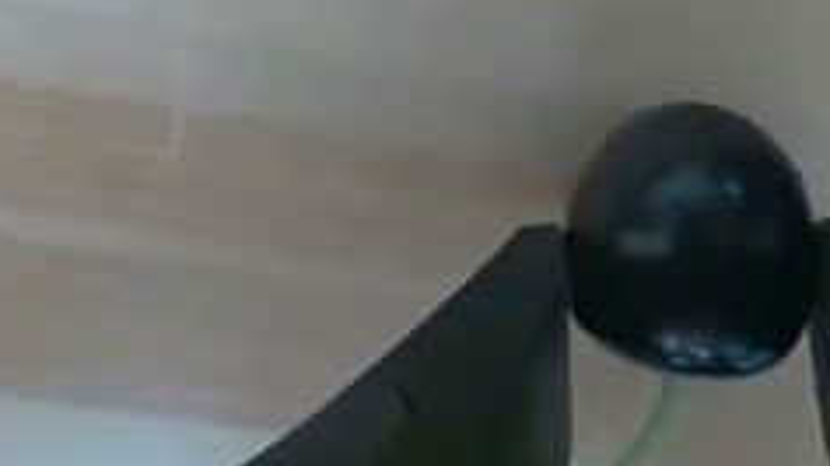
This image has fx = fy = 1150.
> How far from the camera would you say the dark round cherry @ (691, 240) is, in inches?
around 4.0 in
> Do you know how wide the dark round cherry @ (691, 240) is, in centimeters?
around 2.2 cm
